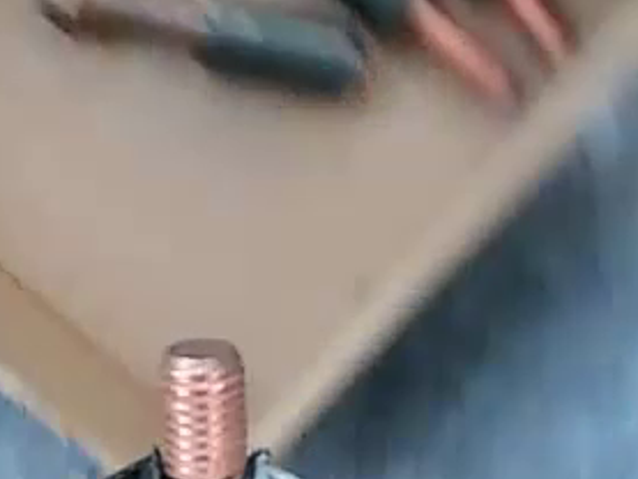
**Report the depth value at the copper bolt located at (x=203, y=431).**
11.2 centimeters

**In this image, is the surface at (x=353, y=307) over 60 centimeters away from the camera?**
Nope

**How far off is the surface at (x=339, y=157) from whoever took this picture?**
24.4 centimeters

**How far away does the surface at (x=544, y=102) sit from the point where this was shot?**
23.9 centimeters

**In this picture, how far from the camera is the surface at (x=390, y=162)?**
24.3 centimeters

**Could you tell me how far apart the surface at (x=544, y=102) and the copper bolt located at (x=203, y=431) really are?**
15.0 centimeters

